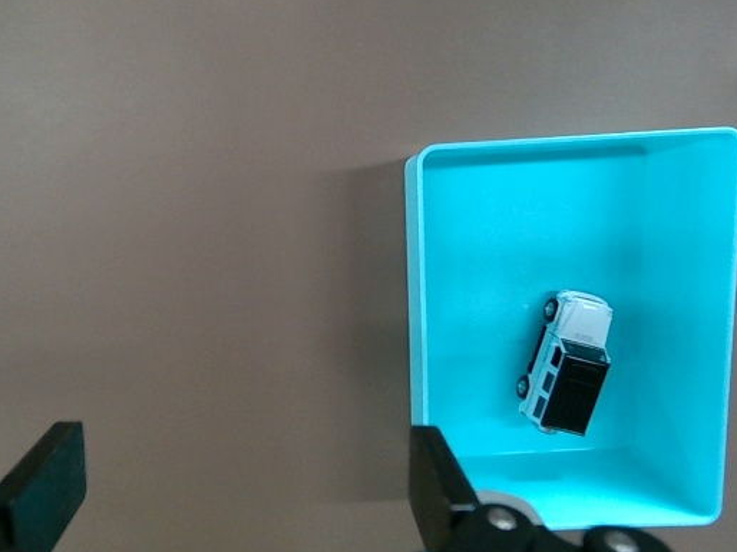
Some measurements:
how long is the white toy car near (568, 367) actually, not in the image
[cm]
Approximately 13.1 cm
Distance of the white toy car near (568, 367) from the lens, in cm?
Approximately 48.4 cm
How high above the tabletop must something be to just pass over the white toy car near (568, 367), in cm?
Approximately 4.9 cm
